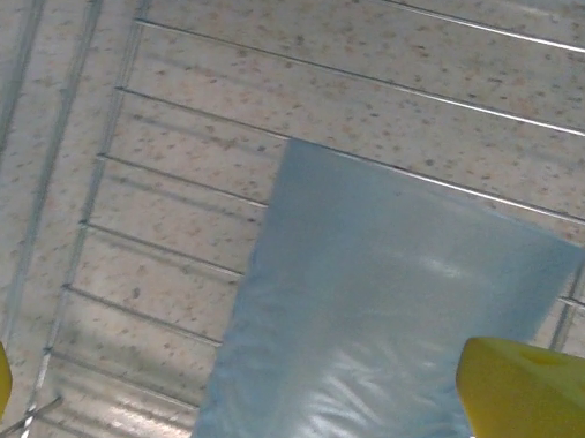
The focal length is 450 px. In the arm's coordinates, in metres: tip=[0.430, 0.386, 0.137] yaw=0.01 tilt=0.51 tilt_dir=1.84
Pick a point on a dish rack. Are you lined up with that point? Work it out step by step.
Dish rack: at (230, 126)
Where the gripper would land: (266, 277)
Error right in the picture ~ -0.015 m
Error up in the picture ~ 0.070 m
Picture right, in the arm's axes = (cos(yaw), sin(yaw)) = (cos(0.01), sin(0.01)) = (1.000, 0.010)
Picture up, in the arm's axes = (-sin(yaw), cos(yaw)) = (-0.010, 1.000)
Move = error right * picture right + error up * picture up = -0.015 * (1.000, 0.010) + 0.070 * (-0.010, 1.000) = (-0.016, 0.070) m
New position = tip + move = (0.430, 0.386) + (-0.016, 0.070) = (0.414, 0.456) m
Distance to move = sqrt((-0.016)**2 + 0.070**2) = 0.072 m
Lined up (within 0.02 m)? 0.072 >= 0.02, so no
